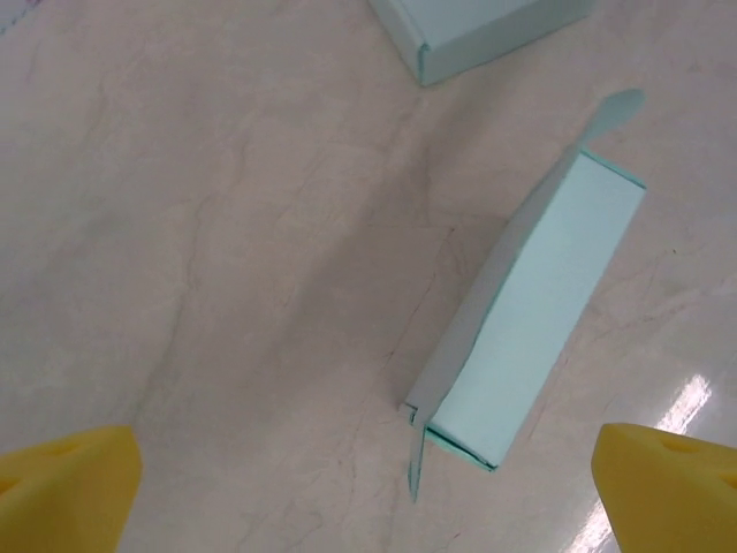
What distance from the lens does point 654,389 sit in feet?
0.921

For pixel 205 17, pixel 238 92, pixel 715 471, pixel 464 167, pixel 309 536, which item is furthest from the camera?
pixel 205 17

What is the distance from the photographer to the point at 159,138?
0.360m

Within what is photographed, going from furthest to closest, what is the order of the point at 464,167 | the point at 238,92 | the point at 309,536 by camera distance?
the point at 238,92 > the point at 464,167 > the point at 309,536

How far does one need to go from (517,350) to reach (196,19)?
1.267 ft

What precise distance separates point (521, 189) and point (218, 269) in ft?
0.739

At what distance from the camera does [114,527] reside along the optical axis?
0.282 feet

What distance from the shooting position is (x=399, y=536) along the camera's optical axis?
0.888 feet

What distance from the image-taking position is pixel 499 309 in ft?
0.654

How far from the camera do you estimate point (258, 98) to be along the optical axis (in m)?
0.363

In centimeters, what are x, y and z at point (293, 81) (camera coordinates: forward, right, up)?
(36.4, -5.6, 15.9)

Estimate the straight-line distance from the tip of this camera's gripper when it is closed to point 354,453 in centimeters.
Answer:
20.7

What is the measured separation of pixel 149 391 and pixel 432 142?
10.59 inches

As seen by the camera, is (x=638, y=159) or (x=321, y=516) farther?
(x=638, y=159)

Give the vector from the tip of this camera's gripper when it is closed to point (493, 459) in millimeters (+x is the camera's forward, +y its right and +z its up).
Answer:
(91, 53, -39)

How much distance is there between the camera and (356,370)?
299 mm

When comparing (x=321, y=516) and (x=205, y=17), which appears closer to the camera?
(x=321, y=516)

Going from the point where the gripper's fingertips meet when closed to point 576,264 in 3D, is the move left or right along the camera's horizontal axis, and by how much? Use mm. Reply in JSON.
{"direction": "right", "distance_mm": 95}

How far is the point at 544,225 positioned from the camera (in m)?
0.207

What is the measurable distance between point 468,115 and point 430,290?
0.141 meters

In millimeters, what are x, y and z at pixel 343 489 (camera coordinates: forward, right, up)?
(281, -11, -131)

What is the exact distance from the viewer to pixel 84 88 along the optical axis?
1.247 ft

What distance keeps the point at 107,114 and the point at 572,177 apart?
0.359 metres

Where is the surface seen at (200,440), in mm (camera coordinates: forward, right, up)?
(295, -106, -107)

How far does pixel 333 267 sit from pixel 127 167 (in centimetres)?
18.8

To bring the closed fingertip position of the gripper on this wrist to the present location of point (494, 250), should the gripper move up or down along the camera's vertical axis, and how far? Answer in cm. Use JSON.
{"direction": "up", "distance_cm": 5.3}

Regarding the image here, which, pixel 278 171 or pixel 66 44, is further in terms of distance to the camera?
pixel 66 44
